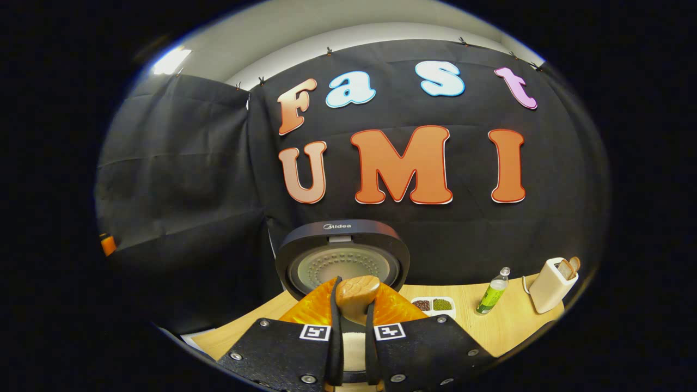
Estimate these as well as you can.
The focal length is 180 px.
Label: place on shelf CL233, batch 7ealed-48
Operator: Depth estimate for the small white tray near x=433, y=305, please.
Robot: It's 43.5 cm away.
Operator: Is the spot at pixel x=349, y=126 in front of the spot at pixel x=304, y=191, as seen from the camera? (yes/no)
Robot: yes
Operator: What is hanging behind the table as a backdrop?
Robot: Black fabric is hanging behind the table.
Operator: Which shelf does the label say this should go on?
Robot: The label says it should go on shelf CL233.
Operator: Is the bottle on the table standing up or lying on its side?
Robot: The bottle is standing up.
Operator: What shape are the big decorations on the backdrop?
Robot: They are shaped like letters of the alphabet.
